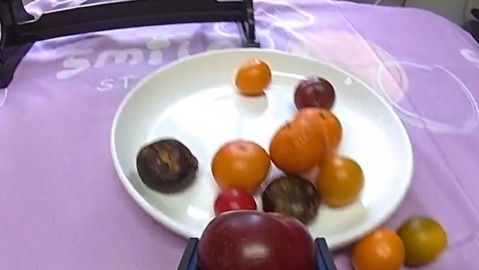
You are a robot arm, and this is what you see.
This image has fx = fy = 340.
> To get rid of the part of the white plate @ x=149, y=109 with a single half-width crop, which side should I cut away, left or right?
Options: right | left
left
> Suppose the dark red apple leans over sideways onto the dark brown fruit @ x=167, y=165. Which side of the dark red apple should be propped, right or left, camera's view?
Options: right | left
left
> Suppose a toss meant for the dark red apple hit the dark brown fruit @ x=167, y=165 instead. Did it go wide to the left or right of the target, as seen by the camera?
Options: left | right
left
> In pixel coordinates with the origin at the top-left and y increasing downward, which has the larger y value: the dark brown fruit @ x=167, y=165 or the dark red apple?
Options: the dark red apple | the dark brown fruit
the dark red apple
